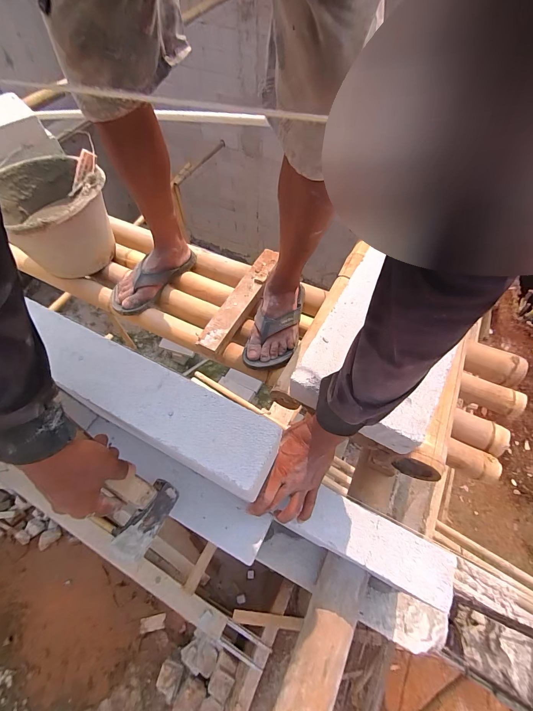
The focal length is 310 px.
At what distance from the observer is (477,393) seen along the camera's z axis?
62.6cm

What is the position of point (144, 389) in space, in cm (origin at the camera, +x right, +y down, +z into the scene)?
(-14.0, 3.9, 35.1)

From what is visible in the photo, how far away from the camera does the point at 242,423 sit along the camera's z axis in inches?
13.08

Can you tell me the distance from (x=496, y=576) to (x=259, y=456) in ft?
7.619

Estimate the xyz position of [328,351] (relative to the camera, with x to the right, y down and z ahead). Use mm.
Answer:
(96, -6, 476)

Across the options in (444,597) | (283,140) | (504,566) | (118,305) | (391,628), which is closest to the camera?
(283,140)

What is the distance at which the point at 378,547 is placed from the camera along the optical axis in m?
0.448

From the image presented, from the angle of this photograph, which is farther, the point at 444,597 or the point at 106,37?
the point at 444,597

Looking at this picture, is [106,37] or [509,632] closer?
[106,37]

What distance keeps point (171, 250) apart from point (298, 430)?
53.7 centimetres

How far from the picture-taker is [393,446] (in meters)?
0.448

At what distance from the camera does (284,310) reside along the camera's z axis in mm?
660

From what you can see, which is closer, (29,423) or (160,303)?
(29,423)

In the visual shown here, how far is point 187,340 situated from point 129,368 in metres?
0.345

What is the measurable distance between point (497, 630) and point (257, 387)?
0.686 m

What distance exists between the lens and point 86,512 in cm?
32.7

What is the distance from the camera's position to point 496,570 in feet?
5.932

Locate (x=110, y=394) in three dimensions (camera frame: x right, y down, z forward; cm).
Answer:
(-17.9, 4.5, 35.0)

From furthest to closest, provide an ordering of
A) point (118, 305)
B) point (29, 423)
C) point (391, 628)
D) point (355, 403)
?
point (118, 305) > point (391, 628) > point (355, 403) > point (29, 423)

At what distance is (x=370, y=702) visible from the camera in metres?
1.557

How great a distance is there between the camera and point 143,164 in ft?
1.671

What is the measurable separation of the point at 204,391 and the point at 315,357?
19.4cm

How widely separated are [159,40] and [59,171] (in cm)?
53.0
